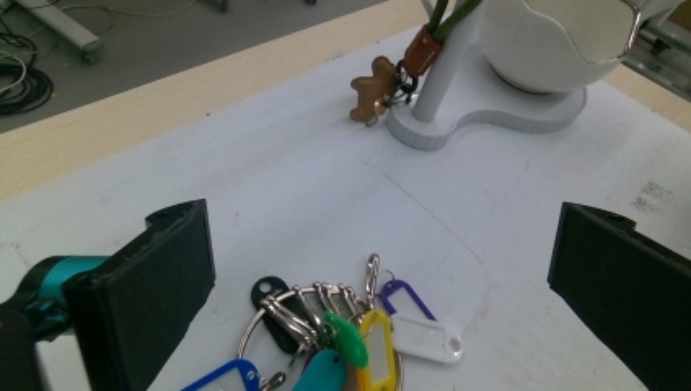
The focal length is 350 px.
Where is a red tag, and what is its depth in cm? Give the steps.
Pixel: (422, 51)
Edges: (408, 72), (432, 38)
Size in the image = √((432 - 408)² + (72 - 38)²) = 42 px
Actual size ≈ 3.0 cm
Depth = focal length · actual size / size in the image = 350 · 3.0 / 42 = 25.0 cm
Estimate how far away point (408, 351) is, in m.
0.20
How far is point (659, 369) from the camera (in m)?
0.06
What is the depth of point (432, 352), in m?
0.20
